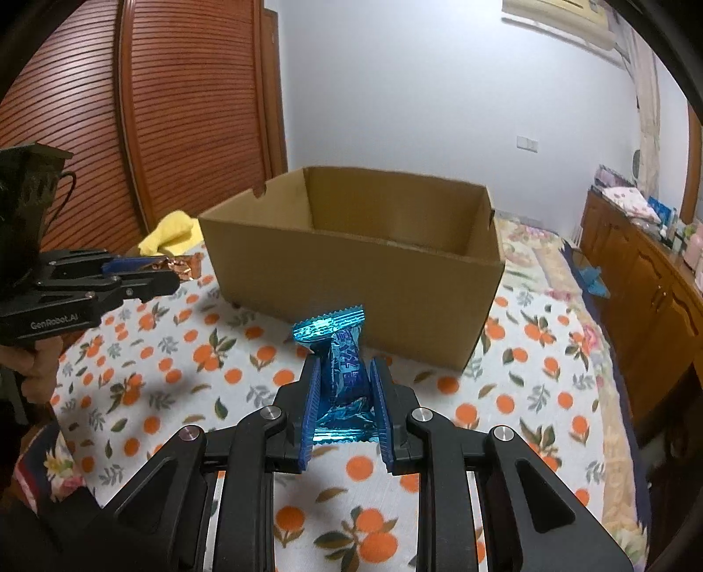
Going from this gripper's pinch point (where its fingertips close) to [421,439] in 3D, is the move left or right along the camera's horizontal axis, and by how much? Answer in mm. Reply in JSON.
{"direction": "right", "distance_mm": 22}

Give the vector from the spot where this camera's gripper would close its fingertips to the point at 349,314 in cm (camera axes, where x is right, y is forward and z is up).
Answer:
(0.2, 0.0, 2.5)

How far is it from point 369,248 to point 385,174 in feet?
0.792

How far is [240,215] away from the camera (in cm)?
32.2

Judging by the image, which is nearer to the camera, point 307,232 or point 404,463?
point 404,463

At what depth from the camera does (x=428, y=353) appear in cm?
24.1

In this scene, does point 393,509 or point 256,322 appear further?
point 256,322

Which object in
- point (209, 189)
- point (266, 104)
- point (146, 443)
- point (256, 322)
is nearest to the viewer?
point (146, 443)

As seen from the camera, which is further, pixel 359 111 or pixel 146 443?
pixel 359 111

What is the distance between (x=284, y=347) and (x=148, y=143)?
0.851 m

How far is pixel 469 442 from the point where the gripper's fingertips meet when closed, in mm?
74

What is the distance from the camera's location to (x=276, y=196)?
379 millimetres

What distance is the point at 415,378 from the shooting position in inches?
9.38

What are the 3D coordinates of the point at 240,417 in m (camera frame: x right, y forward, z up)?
(-0.091, 0.208, -0.110)

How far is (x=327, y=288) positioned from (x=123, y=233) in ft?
2.752

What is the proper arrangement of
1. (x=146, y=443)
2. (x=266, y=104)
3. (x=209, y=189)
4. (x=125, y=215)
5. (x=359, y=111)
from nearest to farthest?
(x=146, y=443) → (x=125, y=215) → (x=209, y=189) → (x=266, y=104) → (x=359, y=111)

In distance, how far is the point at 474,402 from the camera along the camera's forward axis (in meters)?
0.210

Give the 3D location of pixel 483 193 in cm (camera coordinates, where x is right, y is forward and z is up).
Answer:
(19.7, 32.9, 13.8)

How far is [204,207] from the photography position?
93.2 cm

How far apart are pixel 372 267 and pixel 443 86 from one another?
6.458ft

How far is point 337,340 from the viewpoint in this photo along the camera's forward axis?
4.70 inches

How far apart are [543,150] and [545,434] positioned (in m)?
2.061

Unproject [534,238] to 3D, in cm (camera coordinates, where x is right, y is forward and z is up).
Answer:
(91.3, 105.4, 25.4)

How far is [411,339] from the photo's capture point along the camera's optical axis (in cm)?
23.9

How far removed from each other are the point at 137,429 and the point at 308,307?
223 mm

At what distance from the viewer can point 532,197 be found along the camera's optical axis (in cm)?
159.8

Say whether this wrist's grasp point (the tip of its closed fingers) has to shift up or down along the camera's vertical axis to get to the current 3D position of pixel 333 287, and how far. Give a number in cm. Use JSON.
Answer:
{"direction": "up", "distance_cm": 4.0}
